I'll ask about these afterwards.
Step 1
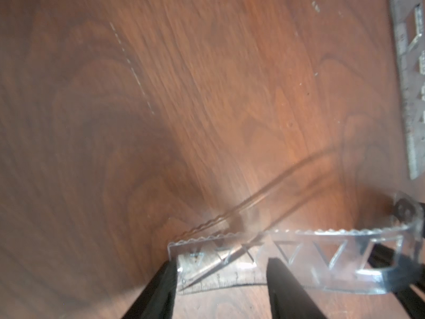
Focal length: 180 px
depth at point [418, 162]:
14.0 centimeters
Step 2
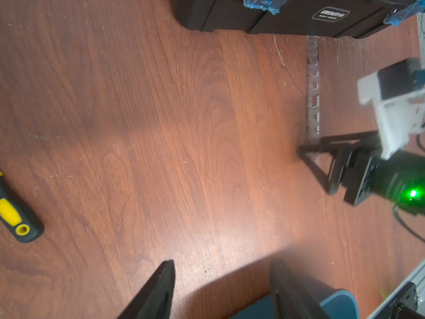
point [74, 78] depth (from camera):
18.6 centimeters
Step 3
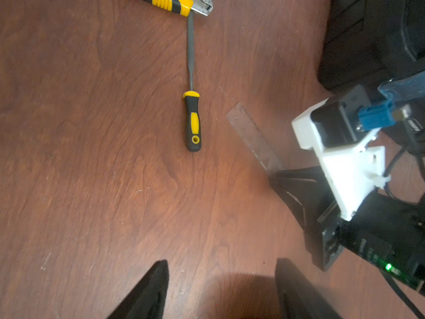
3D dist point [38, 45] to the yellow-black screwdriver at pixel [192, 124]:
14.2 centimeters
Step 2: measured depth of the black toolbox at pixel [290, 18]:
22.9 centimeters
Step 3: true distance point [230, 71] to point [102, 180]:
18.7 centimeters
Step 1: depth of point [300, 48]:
10.0 centimeters
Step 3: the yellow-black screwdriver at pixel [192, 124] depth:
19.4 centimeters
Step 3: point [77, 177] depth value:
17.0 centimeters
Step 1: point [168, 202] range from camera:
9.4 centimeters
